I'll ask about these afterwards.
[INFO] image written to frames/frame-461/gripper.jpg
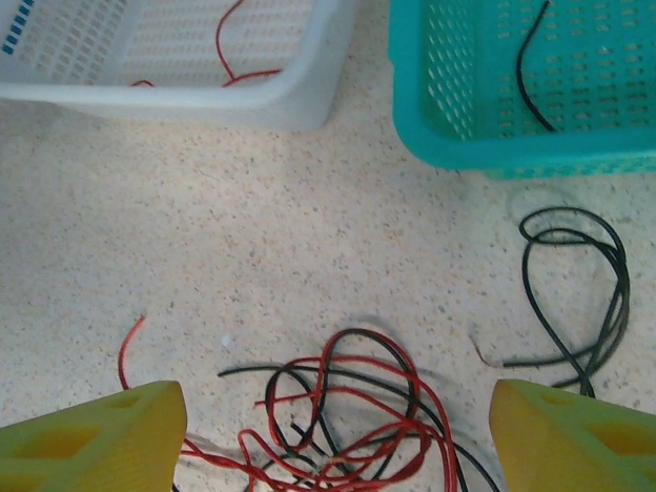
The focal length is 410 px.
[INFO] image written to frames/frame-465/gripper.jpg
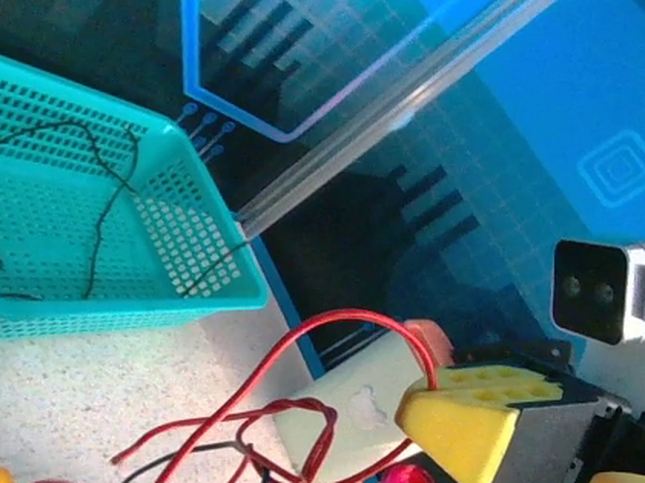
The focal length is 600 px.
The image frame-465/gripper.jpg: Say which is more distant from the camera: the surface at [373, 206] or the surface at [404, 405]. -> the surface at [373, 206]
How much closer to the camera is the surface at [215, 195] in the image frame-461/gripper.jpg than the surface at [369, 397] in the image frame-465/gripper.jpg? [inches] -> 11.3 inches
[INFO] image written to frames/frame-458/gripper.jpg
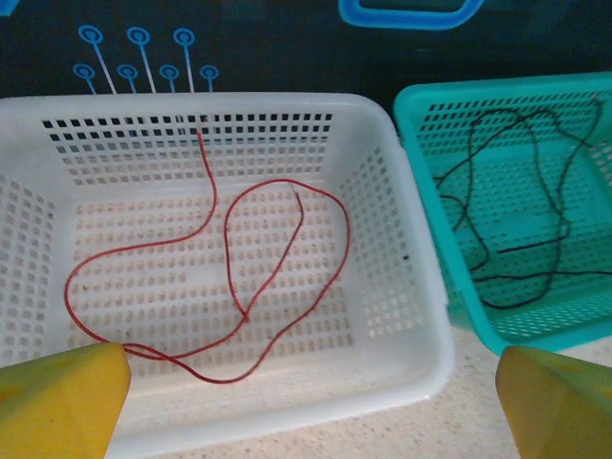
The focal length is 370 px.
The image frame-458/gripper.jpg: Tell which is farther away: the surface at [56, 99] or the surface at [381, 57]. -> the surface at [381, 57]
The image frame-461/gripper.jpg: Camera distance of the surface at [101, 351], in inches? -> 14.4 inches
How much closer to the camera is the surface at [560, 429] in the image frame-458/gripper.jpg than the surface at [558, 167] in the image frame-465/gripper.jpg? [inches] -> 28.0 inches
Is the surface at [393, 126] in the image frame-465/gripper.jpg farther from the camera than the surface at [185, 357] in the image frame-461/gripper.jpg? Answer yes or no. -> yes
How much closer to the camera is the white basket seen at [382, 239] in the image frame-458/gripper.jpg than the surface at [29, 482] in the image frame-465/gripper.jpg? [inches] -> 3.1 inches
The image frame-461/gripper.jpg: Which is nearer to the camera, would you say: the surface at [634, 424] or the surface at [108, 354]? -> the surface at [634, 424]
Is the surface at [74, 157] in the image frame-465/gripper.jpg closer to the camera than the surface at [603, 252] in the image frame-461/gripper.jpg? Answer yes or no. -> no
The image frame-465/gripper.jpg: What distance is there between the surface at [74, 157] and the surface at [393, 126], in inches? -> 18.0 inches
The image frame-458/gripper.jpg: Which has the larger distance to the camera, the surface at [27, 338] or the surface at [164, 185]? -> the surface at [164, 185]
